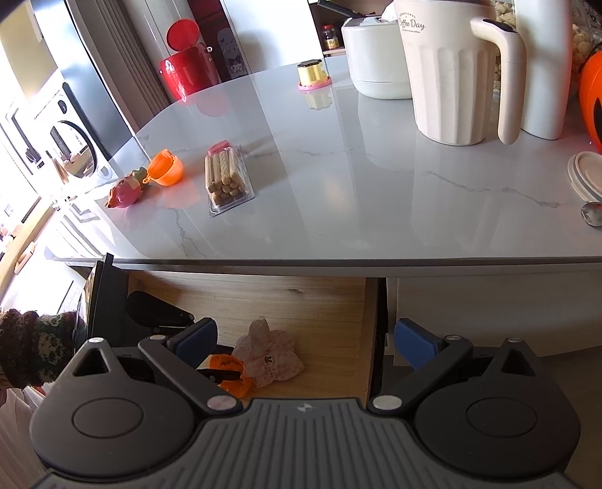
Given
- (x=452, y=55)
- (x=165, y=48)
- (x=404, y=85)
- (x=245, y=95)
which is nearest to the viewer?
(x=452, y=55)

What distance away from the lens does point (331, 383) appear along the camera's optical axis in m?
0.279

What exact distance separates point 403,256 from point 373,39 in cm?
24.9

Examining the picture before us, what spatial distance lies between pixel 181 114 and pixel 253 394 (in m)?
0.571

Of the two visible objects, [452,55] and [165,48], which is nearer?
[452,55]

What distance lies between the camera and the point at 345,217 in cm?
19.3

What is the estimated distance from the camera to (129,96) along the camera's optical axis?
1090mm

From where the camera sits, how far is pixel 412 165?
21.1 cm

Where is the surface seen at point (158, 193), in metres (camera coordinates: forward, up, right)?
(0.300, 0.074, -0.178)

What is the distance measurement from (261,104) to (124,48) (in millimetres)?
1370

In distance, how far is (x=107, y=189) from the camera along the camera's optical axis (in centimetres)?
38.7

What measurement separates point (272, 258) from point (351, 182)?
88mm

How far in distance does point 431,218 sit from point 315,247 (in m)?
0.080

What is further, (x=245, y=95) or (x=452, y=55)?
(x=245, y=95)

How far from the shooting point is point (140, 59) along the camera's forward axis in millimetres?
1078

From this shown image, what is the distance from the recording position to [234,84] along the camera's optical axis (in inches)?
21.98

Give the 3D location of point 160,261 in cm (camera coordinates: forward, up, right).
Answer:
(22.1, -0.5, -12.6)

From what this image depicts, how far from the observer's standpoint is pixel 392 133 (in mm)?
248

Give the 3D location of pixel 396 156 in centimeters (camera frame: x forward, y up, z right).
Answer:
(22.3, 8.5, 7.8)

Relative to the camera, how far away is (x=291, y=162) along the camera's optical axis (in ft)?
0.839

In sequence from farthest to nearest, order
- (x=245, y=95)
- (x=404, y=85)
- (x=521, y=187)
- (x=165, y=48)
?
(x=165, y=48), (x=245, y=95), (x=404, y=85), (x=521, y=187)

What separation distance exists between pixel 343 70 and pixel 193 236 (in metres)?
0.413

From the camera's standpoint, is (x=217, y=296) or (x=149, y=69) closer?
(x=217, y=296)
